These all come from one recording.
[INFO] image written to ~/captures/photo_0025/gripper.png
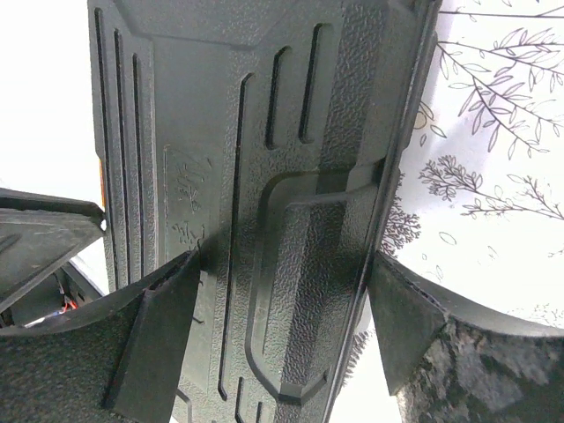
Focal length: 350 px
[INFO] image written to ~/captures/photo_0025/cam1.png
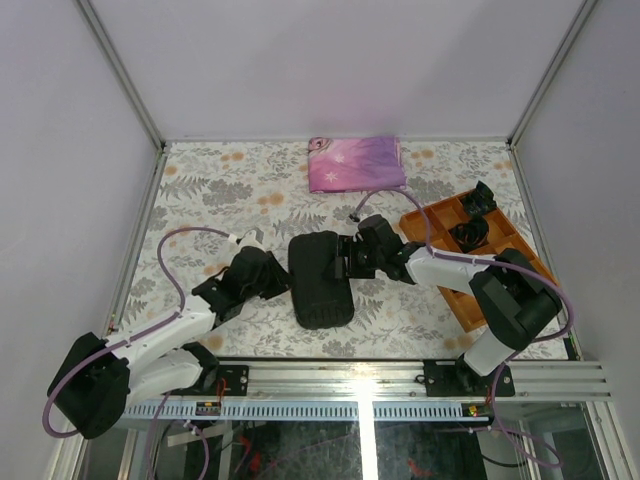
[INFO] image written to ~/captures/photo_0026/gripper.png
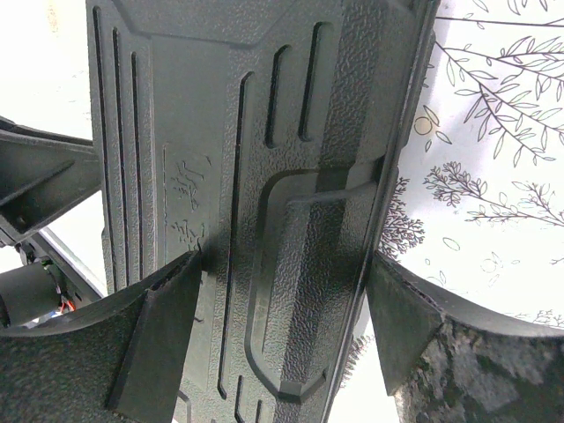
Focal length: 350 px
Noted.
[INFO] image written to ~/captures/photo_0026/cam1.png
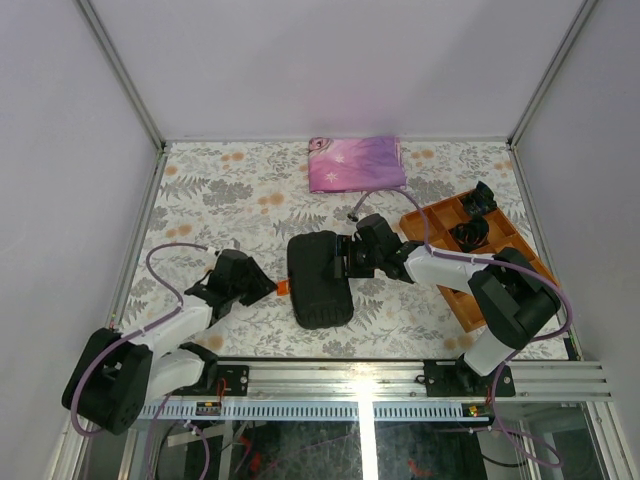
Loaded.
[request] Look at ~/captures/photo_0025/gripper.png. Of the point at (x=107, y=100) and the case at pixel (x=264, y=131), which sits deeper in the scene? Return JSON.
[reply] {"result": "point at (x=107, y=100)"}
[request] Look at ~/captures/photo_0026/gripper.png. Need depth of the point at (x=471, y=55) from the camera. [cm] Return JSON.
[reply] {"result_cm": 12.5}
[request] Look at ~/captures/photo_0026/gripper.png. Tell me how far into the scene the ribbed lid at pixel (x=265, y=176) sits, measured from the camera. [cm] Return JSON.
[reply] {"result_cm": 11.2}
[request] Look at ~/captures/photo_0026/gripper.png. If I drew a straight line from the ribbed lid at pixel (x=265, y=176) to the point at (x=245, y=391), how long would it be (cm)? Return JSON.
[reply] {"result_cm": 9.7}
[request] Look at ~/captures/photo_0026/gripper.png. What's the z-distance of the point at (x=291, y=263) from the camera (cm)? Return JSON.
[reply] {"result_cm": 11.5}
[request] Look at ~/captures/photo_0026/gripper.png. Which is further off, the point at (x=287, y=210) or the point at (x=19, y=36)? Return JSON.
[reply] {"result": "point at (x=19, y=36)"}
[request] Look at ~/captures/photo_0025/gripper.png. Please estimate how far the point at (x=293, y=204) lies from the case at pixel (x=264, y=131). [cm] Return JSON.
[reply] {"result_cm": 2.4}
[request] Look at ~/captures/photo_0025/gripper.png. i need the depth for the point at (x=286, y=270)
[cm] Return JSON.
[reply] {"result_cm": 11.6}
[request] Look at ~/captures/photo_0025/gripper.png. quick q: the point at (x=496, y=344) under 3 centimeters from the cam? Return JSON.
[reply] {"result": false}
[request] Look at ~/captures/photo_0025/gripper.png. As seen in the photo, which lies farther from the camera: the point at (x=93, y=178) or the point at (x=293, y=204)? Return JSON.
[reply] {"result": "point at (x=93, y=178)"}
